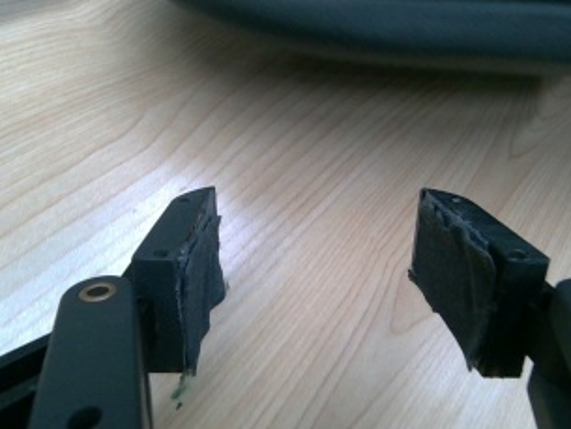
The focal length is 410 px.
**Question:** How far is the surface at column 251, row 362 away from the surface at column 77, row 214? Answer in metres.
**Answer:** 0.078

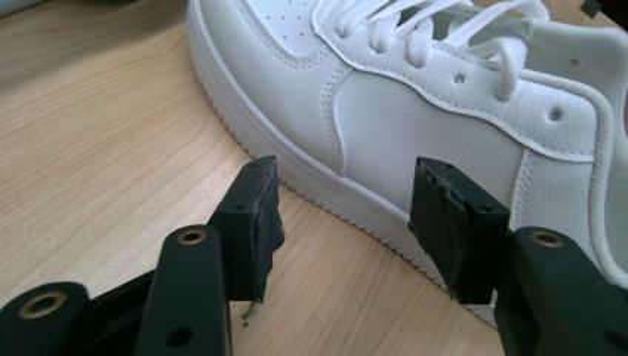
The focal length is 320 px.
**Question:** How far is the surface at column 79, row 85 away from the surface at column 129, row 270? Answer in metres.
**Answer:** 0.097

